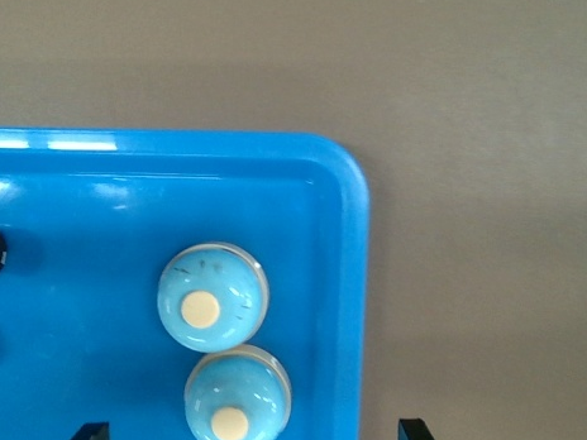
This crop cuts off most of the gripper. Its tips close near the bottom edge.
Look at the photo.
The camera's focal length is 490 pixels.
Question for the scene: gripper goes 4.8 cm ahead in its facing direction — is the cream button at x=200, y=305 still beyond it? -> yes
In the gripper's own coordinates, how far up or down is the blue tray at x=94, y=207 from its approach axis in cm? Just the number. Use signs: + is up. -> +7.0
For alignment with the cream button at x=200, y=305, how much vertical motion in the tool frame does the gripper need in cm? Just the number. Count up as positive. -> +2.0
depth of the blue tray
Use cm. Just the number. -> 29.6
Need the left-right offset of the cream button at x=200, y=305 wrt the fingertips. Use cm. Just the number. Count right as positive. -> -3.3
